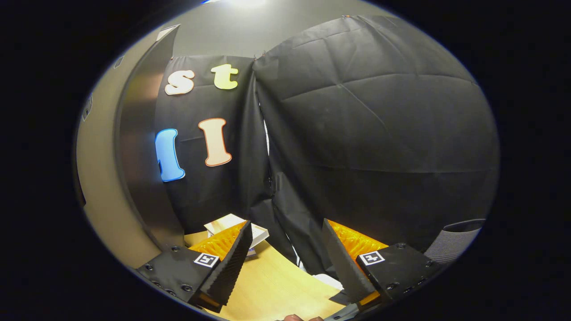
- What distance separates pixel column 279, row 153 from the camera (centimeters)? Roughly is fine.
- Roughly 82 centimeters from the viewpoint.
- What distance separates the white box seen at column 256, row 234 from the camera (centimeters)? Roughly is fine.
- Roughly 47 centimeters from the viewpoint.
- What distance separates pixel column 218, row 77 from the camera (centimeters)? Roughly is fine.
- Roughly 69 centimeters from the viewpoint.
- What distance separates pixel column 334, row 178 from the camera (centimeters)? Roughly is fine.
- Roughly 56 centimeters from the viewpoint.
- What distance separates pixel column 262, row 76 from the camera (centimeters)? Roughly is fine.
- Roughly 76 centimeters from the viewpoint.
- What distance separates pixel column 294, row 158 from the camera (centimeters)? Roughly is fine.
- Roughly 72 centimeters from the viewpoint.
